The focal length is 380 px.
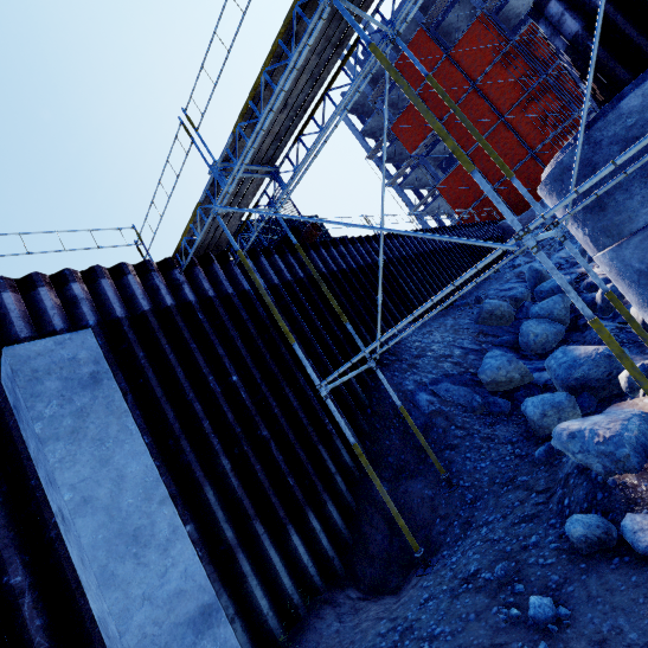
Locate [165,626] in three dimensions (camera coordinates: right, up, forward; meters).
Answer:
(-1.08, -2.07, 2.79)

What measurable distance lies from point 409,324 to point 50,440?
37.0 feet

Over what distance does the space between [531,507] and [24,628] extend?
6.63 meters

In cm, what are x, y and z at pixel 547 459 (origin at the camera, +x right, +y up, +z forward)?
(359, -214, 595)

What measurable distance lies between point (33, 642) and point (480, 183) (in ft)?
24.7

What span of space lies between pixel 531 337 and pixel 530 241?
728cm

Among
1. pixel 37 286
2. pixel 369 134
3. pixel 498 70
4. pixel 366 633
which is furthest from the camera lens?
pixel 369 134

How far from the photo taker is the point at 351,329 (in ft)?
25.3

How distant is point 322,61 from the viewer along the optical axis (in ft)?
20.4

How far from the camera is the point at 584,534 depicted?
3784mm

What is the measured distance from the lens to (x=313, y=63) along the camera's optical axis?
6165 millimetres

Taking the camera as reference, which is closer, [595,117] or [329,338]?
[595,117]

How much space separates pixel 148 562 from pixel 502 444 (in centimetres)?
639

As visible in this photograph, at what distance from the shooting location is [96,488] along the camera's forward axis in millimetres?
2967

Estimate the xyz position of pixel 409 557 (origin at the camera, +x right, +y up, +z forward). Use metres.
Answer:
(1.57, -4.21, 7.00)

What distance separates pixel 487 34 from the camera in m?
29.6

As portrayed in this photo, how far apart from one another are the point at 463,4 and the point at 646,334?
1658 inches

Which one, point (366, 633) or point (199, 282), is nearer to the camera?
point (366, 633)

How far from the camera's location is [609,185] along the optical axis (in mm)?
4347

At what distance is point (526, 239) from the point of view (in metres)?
3.78

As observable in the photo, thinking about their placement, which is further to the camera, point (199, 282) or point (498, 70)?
point (498, 70)

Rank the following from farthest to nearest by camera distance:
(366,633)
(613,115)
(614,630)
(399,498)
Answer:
(399,498), (366,633), (613,115), (614,630)

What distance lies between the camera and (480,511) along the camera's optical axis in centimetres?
612
